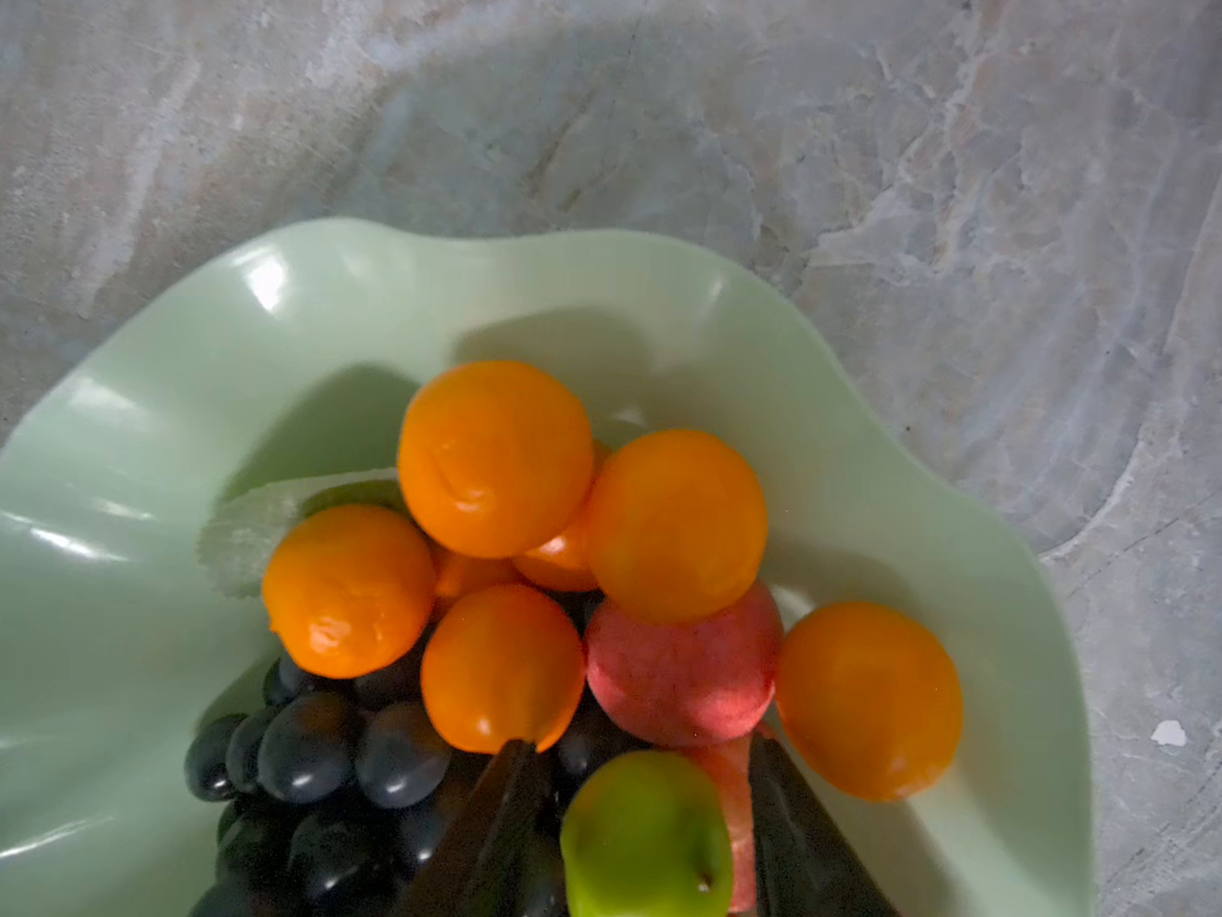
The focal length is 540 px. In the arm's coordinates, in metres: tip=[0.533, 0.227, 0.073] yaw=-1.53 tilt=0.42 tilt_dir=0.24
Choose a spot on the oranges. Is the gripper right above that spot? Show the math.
Oranges: at (496, 459)
Going straight down, the gripper lands at: (631, 769)
Gap right in the image ≈ -0.019 m
Gap up in the image ≈ 0.051 m
Image right, in the arm's axes = (cos(yaw), sin(yaw)) = (cos(-1.53), sin(-1.53)) = (0.041, -0.999)
Image up, in the arm's axes = (-sin(yaw), cos(yaw)) = (0.999, 0.041)
Move = gap right * image right + gap up * image up = -0.019 * (0.041, -0.999) + 0.051 * (0.999, 0.041) = (0.050, 0.021) m
Target = tip + move = (0.533, 0.227) + (0.050, 0.021) = (0.583, 0.248) m
Length of the move = sqrt(0.050^2 + 0.021^2) = 0.054 m
Lined up (within 0.02 m)? 0.054 >= 0.02, so no
